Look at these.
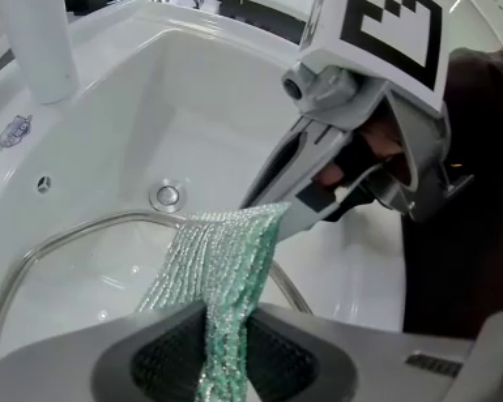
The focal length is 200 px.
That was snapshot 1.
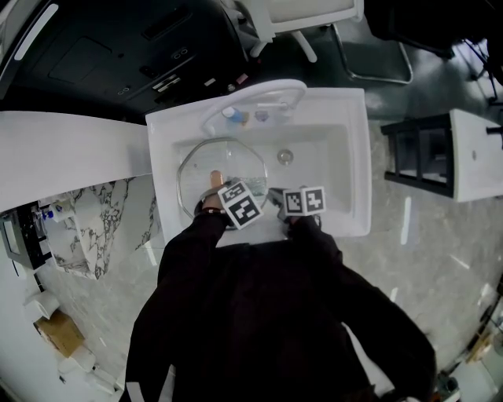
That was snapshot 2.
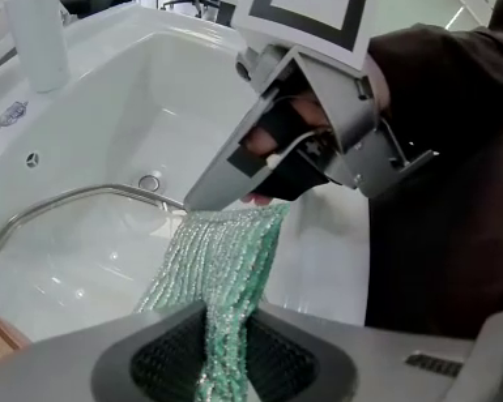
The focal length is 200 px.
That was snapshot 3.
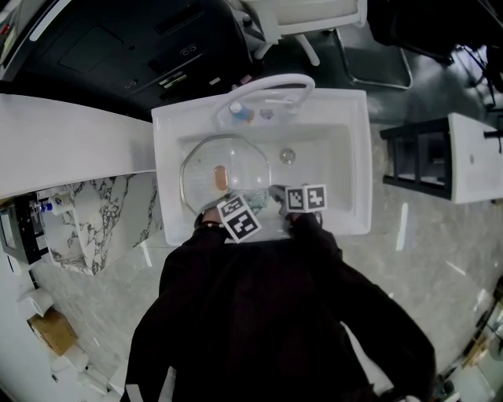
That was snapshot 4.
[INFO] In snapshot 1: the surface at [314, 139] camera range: 4 in
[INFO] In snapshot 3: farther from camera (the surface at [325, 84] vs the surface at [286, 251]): The surface at [286, 251]
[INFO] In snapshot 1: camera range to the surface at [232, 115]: 13 in
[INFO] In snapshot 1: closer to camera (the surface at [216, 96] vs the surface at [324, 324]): The surface at [324, 324]
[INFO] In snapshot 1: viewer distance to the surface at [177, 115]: 13 in
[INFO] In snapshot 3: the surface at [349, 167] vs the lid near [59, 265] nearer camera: The surface at [349, 167]
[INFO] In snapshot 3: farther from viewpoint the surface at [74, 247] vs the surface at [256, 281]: The surface at [74, 247]
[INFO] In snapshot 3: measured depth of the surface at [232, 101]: 13 in
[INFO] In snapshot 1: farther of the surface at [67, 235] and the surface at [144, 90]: The surface at [144, 90]
